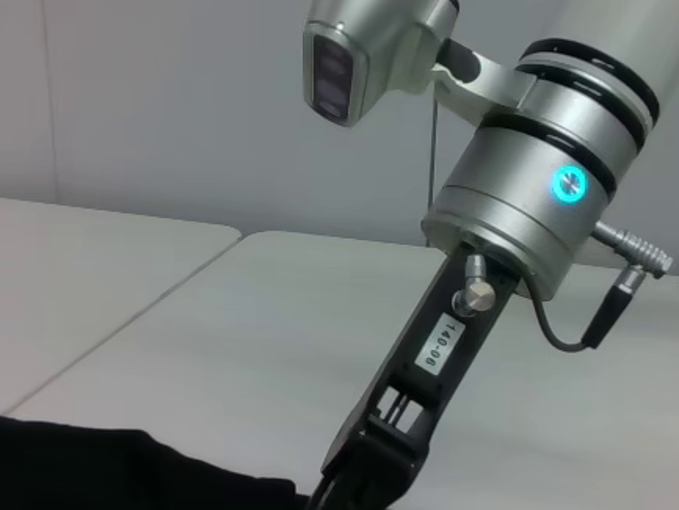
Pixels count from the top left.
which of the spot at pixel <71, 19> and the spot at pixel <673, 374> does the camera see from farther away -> The spot at pixel <71, 19>.
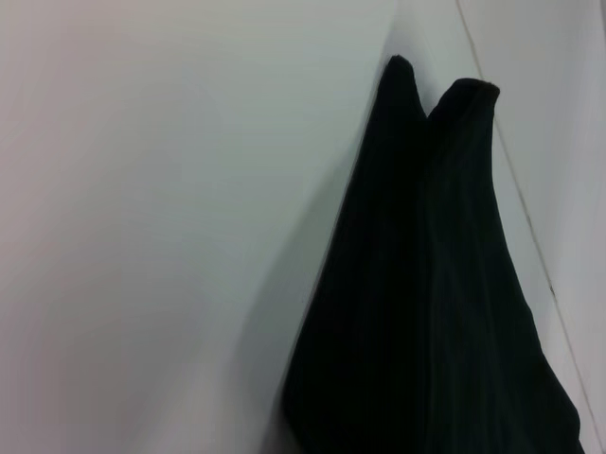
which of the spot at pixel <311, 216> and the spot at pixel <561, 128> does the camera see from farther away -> The spot at pixel <561, 128>.
